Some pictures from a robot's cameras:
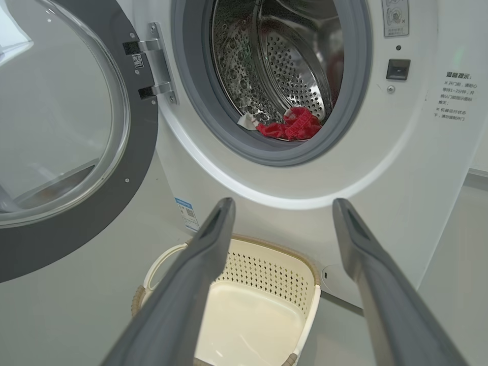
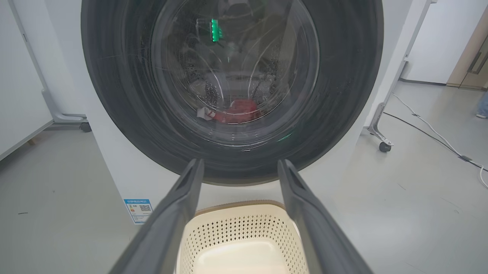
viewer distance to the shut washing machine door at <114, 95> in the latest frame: 28.8 cm
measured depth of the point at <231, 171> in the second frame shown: 39.0 cm
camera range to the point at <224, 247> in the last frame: 50.6 cm
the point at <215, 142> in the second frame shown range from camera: 39.9 cm
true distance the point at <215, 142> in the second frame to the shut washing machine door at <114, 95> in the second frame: 19.5 cm
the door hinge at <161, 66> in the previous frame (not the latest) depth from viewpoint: 46.5 cm
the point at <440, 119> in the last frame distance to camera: 144.1 cm
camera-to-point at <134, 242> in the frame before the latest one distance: 75.0 cm
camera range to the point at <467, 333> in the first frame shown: 40.3 cm
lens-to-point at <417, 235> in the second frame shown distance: 58.0 cm
